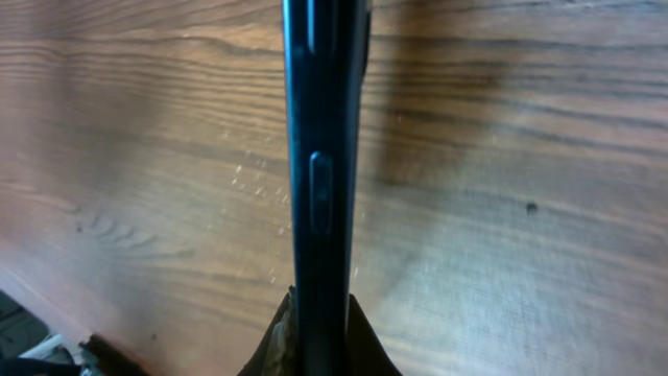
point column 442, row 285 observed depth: 0.171 meters
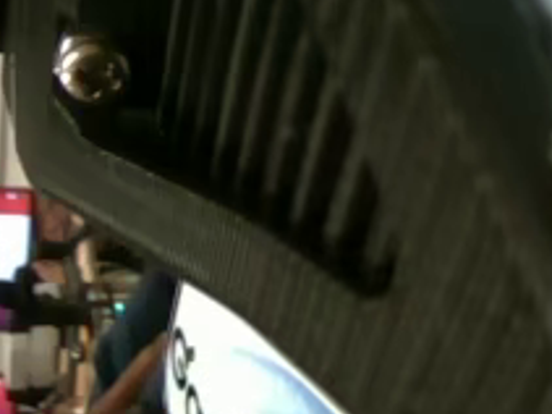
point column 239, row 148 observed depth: 0.070 meters
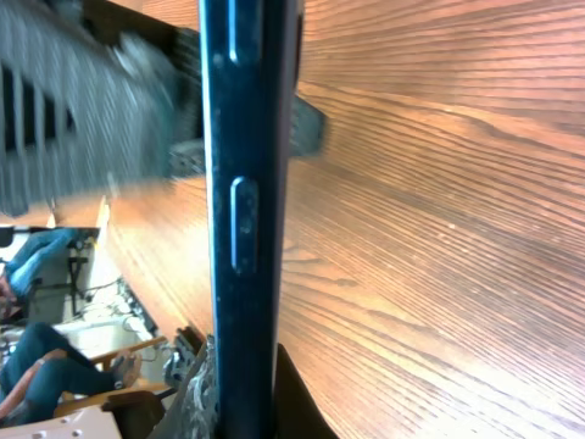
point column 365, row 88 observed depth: 0.363 meters
